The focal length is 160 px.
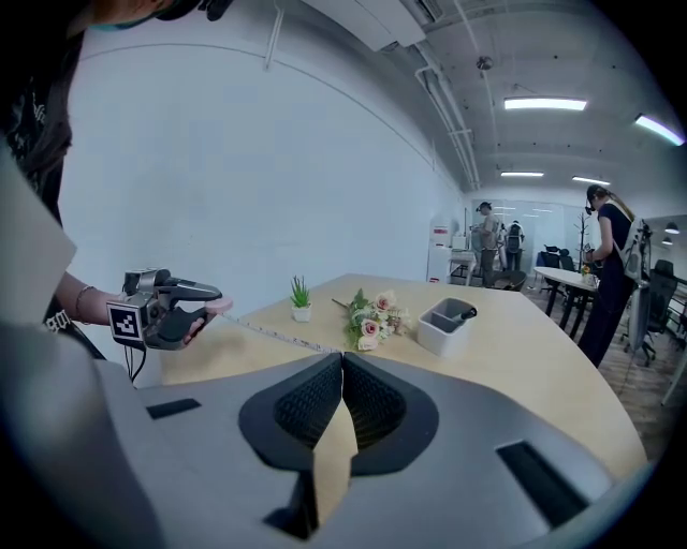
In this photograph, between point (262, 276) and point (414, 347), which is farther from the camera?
point (262, 276)

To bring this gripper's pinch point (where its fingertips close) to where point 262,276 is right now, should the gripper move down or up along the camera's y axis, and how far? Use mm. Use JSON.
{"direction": "up", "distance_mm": 42}

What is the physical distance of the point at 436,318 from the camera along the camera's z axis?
0.35 metres

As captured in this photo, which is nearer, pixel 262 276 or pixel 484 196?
pixel 262 276

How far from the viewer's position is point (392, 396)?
64 millimetres

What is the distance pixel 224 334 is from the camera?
0.39m

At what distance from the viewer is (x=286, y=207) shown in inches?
30.93

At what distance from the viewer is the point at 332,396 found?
8.8 centimetres

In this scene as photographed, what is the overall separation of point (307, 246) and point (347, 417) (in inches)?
32.70

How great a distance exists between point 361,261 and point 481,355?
1027 mm

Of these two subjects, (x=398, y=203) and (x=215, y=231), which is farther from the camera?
(x=398, y=203)

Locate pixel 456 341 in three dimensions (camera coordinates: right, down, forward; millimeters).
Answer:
(243, 143, 286)

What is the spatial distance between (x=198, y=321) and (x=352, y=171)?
1.23m

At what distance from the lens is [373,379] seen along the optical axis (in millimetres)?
77

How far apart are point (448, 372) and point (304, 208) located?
3.024 ft

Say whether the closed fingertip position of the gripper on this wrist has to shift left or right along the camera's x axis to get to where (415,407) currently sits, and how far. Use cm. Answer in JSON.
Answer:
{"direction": "right", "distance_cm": 3.7}

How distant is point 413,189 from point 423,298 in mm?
1750

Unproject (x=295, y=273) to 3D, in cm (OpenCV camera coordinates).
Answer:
(-25.3, 0.1, 87.5)

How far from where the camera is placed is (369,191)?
1.22 meters

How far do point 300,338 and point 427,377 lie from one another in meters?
0.37

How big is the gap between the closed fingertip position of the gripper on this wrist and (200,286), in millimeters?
266

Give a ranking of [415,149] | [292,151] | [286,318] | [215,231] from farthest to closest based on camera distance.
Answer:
[415,149], [292,151], [215,231], [286,318]

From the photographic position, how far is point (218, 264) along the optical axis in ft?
1.98

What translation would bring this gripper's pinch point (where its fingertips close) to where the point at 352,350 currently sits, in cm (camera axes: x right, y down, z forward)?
(3.1, 11.5, 23.1)

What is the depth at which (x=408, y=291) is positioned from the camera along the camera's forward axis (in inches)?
27.18

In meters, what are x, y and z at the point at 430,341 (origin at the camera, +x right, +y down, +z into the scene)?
(0.190, 0.144, 0.306)

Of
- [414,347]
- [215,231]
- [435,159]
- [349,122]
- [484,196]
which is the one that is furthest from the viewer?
[484,196]
